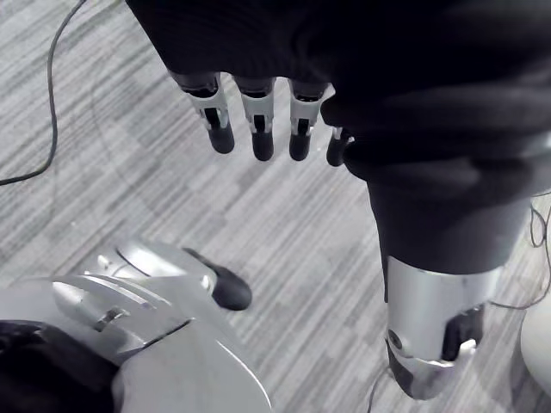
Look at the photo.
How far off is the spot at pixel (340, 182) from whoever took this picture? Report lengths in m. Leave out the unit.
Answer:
0.724
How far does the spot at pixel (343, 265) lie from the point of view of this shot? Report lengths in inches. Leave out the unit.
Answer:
28.1
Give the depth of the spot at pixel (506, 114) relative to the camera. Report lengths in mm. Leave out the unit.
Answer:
90
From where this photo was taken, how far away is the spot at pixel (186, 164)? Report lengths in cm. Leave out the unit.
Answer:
61.3
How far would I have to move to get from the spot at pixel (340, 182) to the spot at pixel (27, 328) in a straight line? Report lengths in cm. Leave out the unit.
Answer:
66.3
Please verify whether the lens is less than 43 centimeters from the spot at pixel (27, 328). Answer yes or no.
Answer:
Yes
